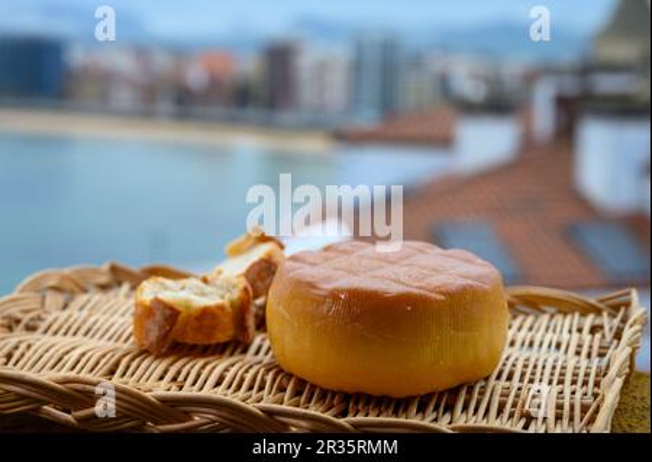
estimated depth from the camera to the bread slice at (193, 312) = 70.0 centimetres
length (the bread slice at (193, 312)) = 6.5 centimetres
